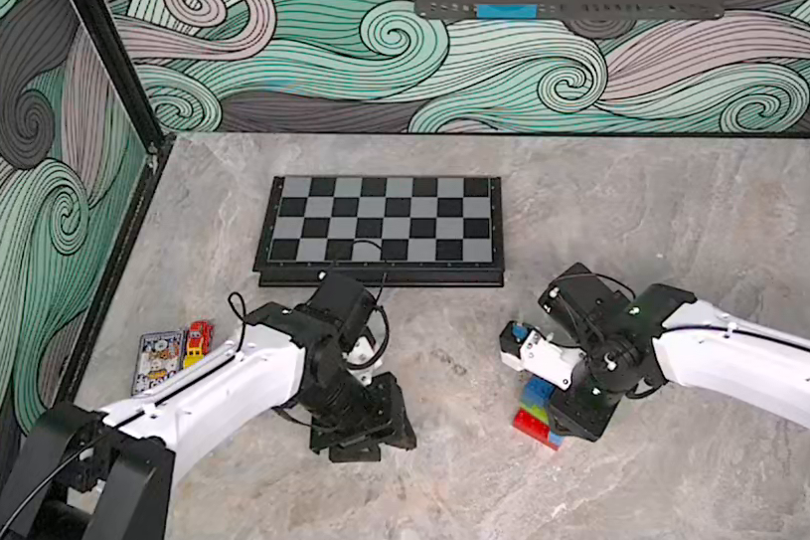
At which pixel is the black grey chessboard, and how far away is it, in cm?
(422, 231), 105.7 cm
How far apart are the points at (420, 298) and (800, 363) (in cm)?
59.3
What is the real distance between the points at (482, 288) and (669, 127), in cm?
47.8
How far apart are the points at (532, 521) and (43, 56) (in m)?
0.87
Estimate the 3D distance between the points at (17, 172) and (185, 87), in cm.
34.5
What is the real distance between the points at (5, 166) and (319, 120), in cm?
48.5
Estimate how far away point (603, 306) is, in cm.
71.2
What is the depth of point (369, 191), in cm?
111.3
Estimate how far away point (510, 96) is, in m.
1.22
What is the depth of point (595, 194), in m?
1.16
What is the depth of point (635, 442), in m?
0.90
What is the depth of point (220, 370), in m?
0.55
